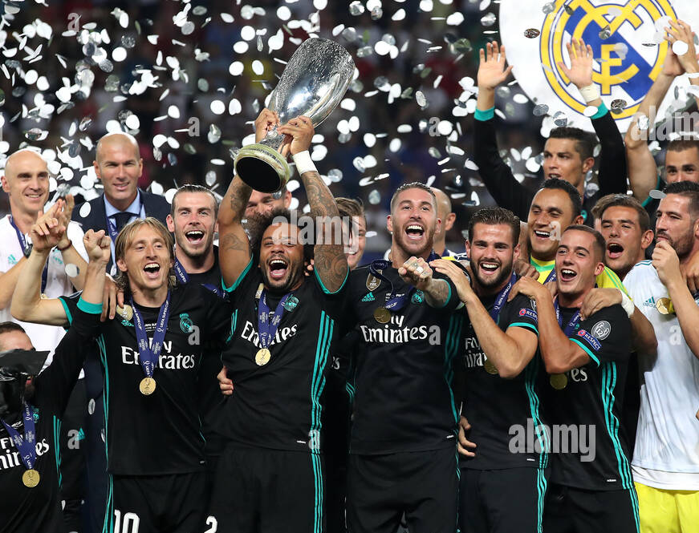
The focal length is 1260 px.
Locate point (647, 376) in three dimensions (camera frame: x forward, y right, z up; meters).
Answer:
(4.85, 1.14, -0.42)

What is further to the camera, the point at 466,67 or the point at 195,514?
the point at 466,67

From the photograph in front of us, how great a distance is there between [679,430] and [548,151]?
1.46 metres

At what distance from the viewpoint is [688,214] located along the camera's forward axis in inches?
194

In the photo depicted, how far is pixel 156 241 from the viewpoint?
15.7ft

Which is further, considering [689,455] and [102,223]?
[102,223]

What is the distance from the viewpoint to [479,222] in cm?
473

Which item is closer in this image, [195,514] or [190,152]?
[195,514]

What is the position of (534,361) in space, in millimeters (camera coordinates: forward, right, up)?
(4676, 681, -350)

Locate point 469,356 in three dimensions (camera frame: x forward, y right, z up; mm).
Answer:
(4751, 449, -338)

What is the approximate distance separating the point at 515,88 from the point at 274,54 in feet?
4.35

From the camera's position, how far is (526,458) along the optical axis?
15.2 ft

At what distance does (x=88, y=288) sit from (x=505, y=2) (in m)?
3.25

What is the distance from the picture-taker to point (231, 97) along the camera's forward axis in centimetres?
675

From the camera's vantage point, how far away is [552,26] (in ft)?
22.4

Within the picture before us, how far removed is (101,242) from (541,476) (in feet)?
6.02

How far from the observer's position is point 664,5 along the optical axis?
22.1 ft

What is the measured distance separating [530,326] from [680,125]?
187 cm

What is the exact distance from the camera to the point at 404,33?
689 centimetres

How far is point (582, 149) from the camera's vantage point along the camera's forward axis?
557cm

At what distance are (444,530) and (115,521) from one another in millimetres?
1213

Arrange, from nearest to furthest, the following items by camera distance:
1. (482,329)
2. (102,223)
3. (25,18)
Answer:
(482,329) < (102,223) < (25,18)

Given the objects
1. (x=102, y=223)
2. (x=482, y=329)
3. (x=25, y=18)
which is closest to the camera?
(x=482, y=329)
